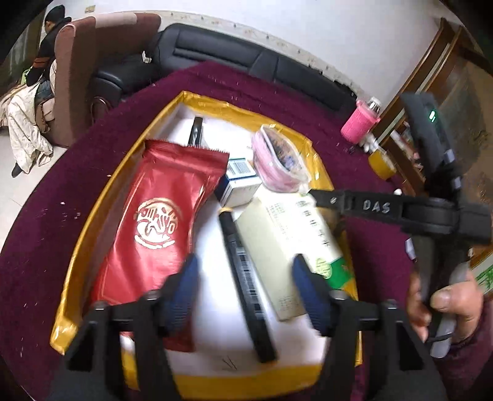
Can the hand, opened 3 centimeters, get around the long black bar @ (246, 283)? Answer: yes
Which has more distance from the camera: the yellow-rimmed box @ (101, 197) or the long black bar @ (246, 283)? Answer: the long black bar
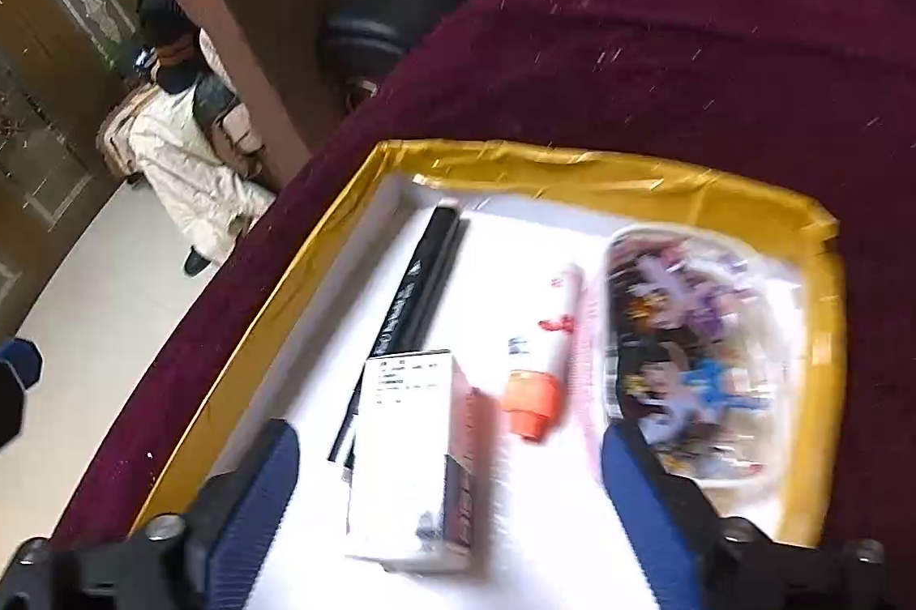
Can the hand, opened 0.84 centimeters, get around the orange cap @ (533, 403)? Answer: no
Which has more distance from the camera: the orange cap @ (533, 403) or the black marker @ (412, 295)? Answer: the black marker
